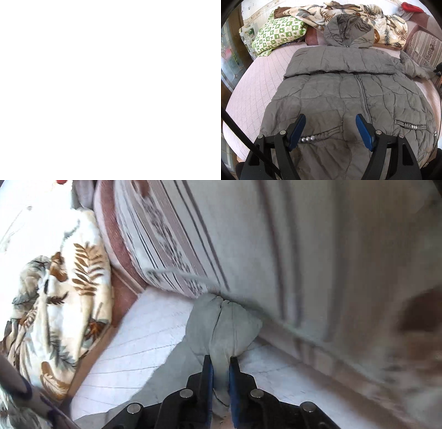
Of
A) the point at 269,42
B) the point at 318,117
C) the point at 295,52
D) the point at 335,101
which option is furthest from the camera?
the point at 269,42

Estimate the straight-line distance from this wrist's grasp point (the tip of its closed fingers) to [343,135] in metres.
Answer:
0.05

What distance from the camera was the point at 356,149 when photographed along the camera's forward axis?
118mm

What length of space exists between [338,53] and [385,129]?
25.4 cm

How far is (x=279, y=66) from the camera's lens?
36.2 centimetres

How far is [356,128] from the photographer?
0.14m

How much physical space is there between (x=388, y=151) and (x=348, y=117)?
0.12 metres

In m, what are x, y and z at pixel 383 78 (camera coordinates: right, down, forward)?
(0.170, -0.046, 0.235)

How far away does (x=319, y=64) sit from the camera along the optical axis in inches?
9.36

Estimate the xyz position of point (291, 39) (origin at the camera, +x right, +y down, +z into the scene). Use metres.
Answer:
(-0.270, -0.356, 0.449)

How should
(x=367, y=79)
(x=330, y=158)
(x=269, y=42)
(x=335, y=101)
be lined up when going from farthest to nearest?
(x=269, y=42), (x=367, y=79), (x=335, y=101), (x=330, y=158)

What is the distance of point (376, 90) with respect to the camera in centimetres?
20.4

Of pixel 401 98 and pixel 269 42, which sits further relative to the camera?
pixel 269 42

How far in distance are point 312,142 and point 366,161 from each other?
0.11 meters

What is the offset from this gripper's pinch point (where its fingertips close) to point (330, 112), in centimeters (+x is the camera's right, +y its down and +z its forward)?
(0.0, 0.5, 3.7)

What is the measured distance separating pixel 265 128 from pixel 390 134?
0.28 metres

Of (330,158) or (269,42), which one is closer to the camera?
(330,158)

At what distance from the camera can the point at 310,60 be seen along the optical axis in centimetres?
25.8

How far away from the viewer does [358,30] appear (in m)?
0.40

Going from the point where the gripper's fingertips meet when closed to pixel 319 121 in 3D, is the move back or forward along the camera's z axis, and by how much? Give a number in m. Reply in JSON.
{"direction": "forward", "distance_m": 0.025}

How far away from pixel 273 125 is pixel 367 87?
0.26 metres

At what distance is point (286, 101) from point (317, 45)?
47.9 centimetres

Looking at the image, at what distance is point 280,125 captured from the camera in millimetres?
155

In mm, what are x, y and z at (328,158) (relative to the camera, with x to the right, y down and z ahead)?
(-5, 108, 110)

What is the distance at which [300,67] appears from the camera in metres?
0.24

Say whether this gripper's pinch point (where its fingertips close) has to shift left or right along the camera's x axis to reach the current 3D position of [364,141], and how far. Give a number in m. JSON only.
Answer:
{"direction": "right", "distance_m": 0.036}

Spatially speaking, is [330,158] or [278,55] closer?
[330,158]
